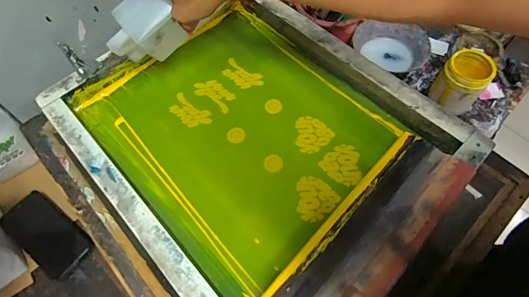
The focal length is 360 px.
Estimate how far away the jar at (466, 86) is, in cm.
69.3
